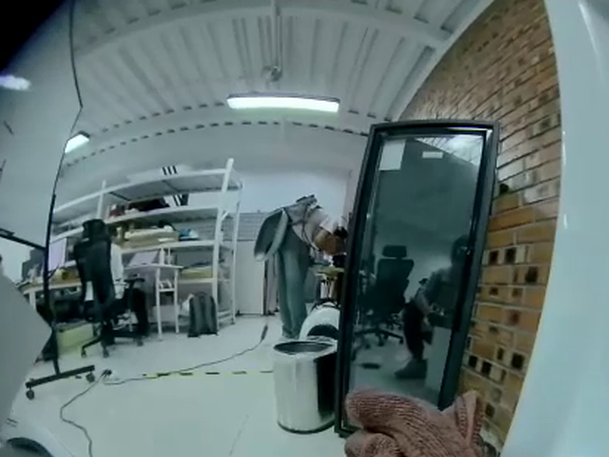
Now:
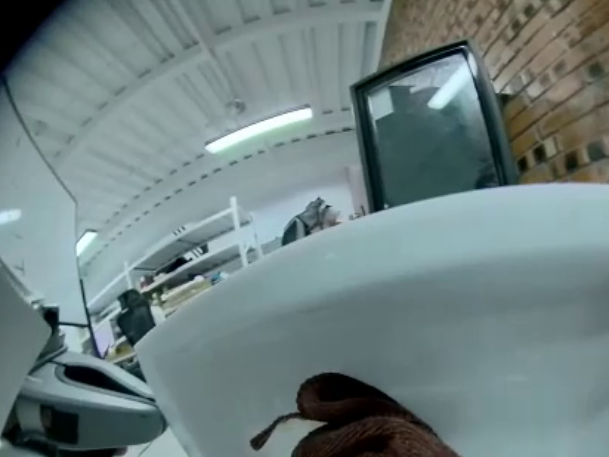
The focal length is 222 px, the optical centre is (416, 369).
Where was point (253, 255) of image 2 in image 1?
[229, 224]
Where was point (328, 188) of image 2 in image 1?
[326, 182]
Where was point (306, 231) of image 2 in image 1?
[288, 225]
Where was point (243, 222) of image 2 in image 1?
[231, 186]
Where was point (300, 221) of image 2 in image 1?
[286, 213]
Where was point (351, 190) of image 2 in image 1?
[346, 194]
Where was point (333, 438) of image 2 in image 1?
moved
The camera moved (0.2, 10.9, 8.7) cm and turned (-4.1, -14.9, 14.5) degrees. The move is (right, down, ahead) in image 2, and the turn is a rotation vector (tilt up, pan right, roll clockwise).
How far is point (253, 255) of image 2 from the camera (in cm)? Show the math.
In image 1: (229, 224)
Lens distortion: too large to triangulate
Depth ≈ 257.9 cm
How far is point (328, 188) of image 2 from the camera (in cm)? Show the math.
In image 1: (326, 182)
Lens distortion: too large to triangulate
Depth ≈ 267.2 cm
